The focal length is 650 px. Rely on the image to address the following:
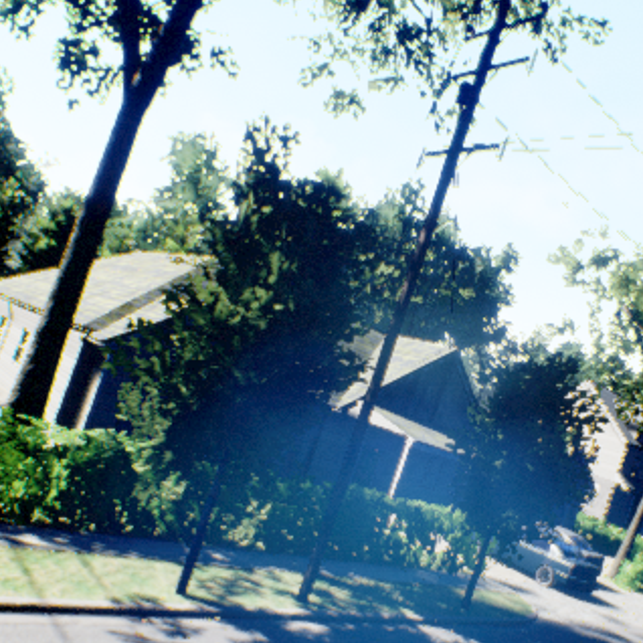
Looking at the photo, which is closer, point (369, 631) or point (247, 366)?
point (247, 366)

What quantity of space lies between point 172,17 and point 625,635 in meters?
18.8

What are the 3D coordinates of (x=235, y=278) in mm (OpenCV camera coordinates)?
(-1028, -488, 8902)

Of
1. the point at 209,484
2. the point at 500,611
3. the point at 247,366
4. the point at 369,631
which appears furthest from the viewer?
the point at 500,611

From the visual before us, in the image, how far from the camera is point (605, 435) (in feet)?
165

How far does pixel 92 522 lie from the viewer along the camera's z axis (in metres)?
12.3

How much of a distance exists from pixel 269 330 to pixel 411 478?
21.9 m

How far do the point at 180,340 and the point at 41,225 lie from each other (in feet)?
191

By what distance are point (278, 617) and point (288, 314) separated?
17.0 ft

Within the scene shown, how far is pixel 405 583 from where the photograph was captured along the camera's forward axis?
1495 cm

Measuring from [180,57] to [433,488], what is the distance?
21.7 meters

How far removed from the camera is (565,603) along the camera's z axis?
18.0 metres

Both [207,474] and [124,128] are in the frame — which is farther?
[124,128]

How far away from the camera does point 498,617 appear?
14.1m

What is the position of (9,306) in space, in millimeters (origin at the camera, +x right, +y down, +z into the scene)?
(-13770, -305, 32992)

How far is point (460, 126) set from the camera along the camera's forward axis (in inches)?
495

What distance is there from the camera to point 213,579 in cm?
1157

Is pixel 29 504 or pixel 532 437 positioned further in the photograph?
pixel 532 437

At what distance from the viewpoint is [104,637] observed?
28.0 ft

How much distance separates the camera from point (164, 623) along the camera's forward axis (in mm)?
9441

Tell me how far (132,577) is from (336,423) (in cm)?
1725

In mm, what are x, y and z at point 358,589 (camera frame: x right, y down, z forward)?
(824, 5807, 13377)

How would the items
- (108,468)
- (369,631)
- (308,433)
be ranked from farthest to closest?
(308,433) → (108,468) → (369,631)
